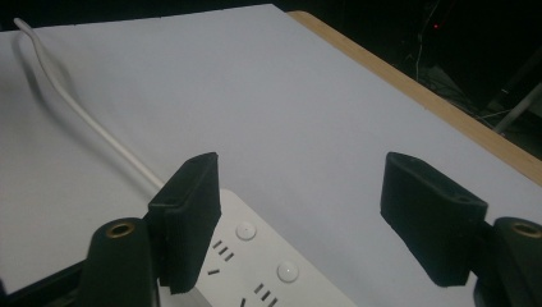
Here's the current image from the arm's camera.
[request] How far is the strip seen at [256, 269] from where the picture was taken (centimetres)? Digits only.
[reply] 19.1
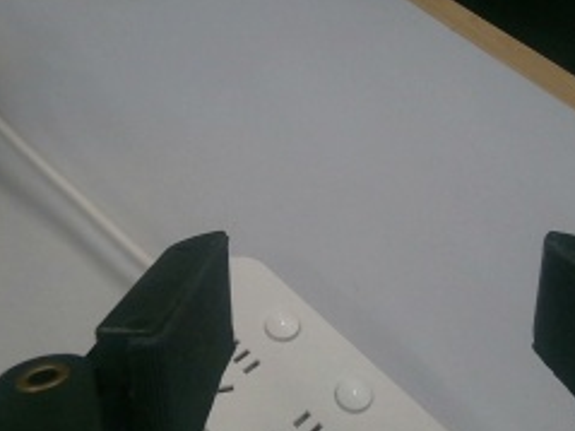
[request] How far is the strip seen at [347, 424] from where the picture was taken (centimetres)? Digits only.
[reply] 19.4
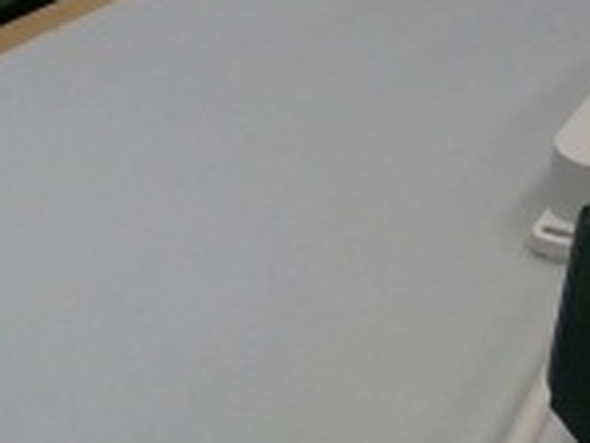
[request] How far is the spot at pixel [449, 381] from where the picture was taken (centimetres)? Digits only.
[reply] 25.9
